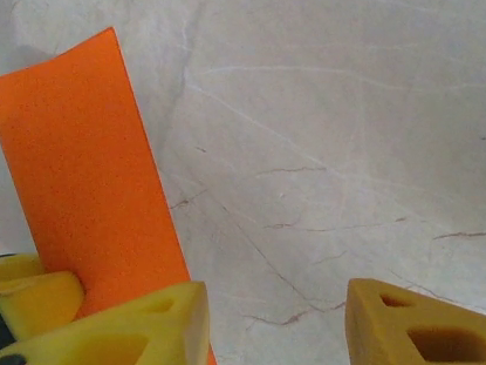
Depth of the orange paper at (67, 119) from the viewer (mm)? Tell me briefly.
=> 189 mm, roughly.
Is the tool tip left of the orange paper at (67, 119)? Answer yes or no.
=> no
